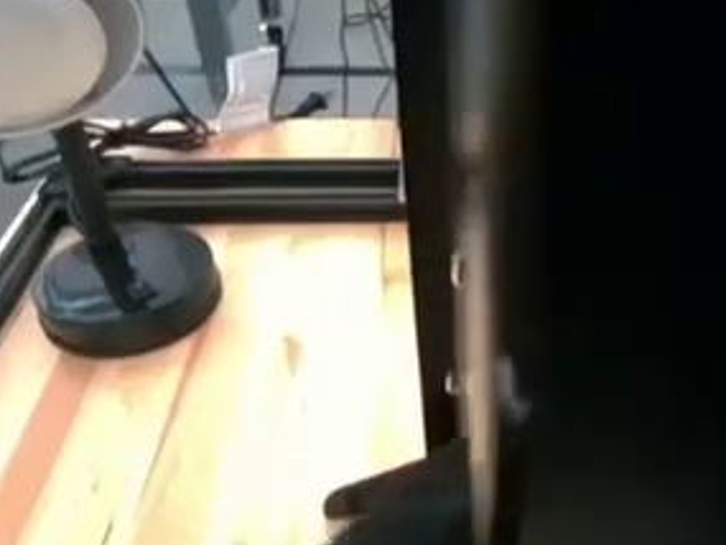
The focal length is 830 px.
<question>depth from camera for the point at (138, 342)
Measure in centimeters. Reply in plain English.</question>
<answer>The point at (138, 342) has a depth from the camera of 64.5 cm.</answer>
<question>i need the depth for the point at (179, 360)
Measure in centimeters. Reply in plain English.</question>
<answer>Relative to the camera, the point at (179, 360) sits at a depth of 63.2 cm.</answer>
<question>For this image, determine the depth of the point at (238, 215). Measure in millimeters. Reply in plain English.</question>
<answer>The point at (238, 215) appears at a camera distance of 782 mm.</answer>
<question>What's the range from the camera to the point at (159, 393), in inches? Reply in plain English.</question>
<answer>The point at (159, 393) has a depth from the camera of 23.9 in.</answer>
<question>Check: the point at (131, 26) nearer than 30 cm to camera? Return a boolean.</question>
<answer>False</answer>
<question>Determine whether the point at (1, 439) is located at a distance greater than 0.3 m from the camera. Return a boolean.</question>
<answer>True</answer>
